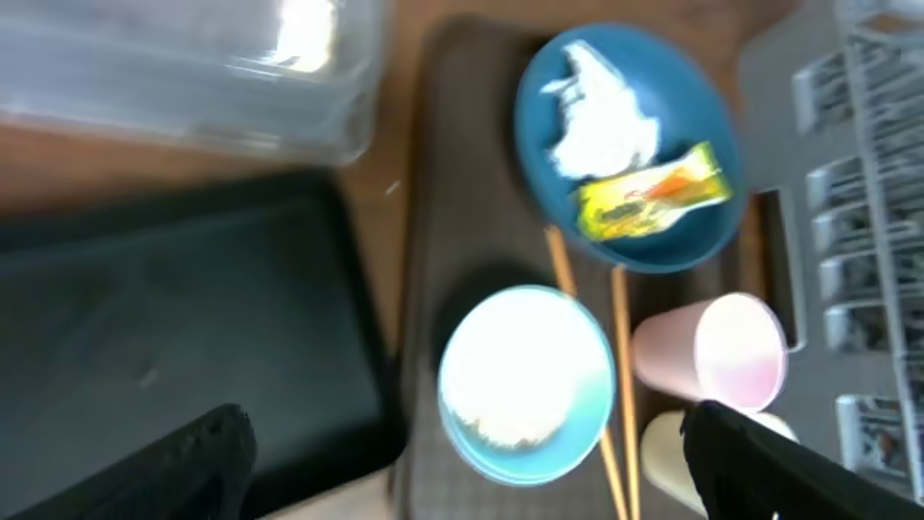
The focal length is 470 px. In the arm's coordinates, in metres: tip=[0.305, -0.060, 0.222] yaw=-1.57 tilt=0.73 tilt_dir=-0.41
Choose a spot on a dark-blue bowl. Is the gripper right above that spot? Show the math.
Dark-blue bowl: pixel (679, 96)
Where the gripper would land: (344, 379)
Offset right in the picture ≈ 0.256 m
Offset up in the picture ≈ 0.231 m
Picture right, in the arm's axes = (cos(yaw), sin(yaw)) = (cos(-1.57), sin(-1.57)) = (0.001, -1.000)
Picture up, in the arm's axes = (-sin(yaw), cos(yaw)) = (1.000, 0.001)
Move = offset right × picture right + offset up × picture up = 0.256 × (0.001, -1.000) + 0.231 × (1.000, 0.001) = (0.231, -0.256) m
New position = tip + move = (0.305, -0.060) + (0.231, -0.256) = (0.536, -0.316) m
Length of the move = √(0.231² + (-0.256)²) = 0.345 m
Lined up (within 0.02 m)? 0.345 ≥ 0.02, so no
